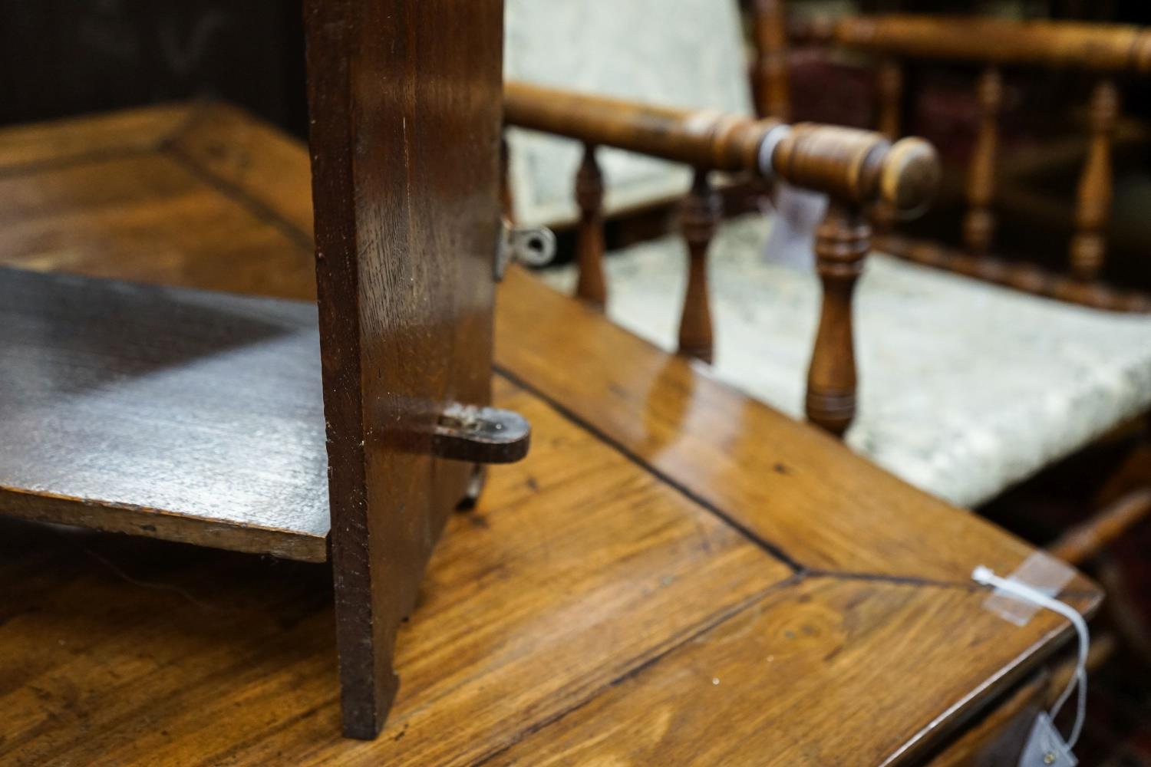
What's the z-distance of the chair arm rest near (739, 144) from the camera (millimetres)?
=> 1083 mm
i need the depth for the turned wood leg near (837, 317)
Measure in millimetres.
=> 1061 mm
